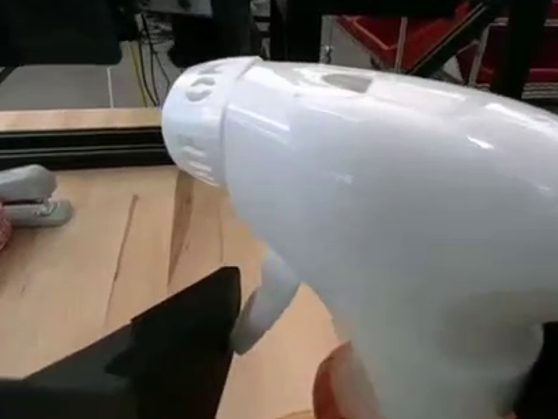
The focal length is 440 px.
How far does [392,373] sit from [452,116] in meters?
0.050

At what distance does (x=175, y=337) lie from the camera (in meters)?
0.071

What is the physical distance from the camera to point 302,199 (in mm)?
75

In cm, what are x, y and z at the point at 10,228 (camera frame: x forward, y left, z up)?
(46.6, 26.9, -1.9)

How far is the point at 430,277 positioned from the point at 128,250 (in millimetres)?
434

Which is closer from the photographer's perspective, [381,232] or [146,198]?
[381,232]

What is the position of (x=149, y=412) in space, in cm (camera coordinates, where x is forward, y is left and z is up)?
(6.4, 1.8, -2.9)

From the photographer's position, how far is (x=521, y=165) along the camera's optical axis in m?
0.063

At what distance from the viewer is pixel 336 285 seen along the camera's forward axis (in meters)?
0.080

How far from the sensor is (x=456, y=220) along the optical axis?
6.6 centimetres

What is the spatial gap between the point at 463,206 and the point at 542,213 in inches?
0.44

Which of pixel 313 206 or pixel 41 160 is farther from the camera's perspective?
pixel 41 160

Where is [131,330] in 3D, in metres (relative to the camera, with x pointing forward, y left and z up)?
(0.074, 0.024, -0.020)

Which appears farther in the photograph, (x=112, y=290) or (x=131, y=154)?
(x=131, y=154)

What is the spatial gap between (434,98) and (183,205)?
0.485 meters

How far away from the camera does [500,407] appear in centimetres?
8.3

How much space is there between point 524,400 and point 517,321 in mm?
22

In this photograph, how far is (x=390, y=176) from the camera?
0.068m

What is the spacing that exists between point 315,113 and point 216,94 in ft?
0.070

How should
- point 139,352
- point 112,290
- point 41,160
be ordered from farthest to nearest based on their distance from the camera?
point 41,160 → point 112,290 → point 139,352

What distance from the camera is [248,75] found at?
83 millimetres

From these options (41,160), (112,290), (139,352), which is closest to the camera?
(139,352)

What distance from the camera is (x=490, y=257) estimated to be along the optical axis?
65mm
